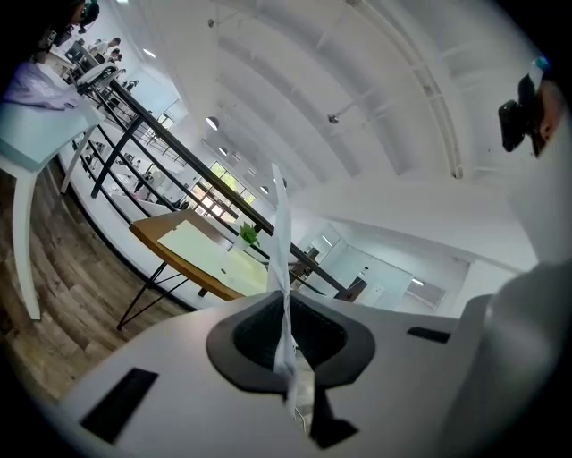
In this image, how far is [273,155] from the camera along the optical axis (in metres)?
5.010

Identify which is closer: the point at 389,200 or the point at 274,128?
the point at 389,200

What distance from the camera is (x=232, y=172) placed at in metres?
6.052

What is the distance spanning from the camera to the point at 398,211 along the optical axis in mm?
1947

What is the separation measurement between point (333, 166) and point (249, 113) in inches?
130.07

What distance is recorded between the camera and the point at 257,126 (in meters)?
4.050

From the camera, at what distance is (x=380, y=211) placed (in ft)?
7.443

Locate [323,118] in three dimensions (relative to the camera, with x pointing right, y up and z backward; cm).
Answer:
(93.6, 261.2, -265.3)

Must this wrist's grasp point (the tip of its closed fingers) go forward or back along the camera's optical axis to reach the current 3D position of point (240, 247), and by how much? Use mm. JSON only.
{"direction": "forward", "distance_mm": 746}

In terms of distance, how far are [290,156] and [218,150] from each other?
3.406 m

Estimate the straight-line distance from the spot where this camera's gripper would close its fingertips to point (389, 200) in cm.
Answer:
295.9

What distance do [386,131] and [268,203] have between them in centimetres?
597.1

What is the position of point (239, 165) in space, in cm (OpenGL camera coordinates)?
(-216.9, 294.8, -594.5)

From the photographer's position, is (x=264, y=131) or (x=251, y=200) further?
(x=251, y=200)

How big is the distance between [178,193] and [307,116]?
6.549 m

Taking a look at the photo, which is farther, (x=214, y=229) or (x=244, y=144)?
(x=244, y=144)

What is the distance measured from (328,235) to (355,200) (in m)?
1.769

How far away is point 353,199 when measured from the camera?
305.8 centimetres

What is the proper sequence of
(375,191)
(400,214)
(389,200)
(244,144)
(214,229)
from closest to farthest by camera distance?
(214,229)
(400,214)
(389,200)
(375,191)
(244,144)

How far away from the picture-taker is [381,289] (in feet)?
9.891

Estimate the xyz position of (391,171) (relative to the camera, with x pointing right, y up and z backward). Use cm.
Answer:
(243.1, 128.5, -247.5)

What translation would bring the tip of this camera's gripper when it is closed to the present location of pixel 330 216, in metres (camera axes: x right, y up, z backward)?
(1.192, 0.342, -3.355)

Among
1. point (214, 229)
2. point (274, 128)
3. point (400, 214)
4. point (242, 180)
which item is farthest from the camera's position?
point (242, 180)

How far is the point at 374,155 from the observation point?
2.527m

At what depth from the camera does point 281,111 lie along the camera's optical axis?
3.082 metres

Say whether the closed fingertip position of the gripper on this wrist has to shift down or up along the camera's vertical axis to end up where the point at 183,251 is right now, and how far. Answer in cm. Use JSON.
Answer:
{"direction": "down", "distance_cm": 3.2}

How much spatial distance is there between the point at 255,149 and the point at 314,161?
2.733m
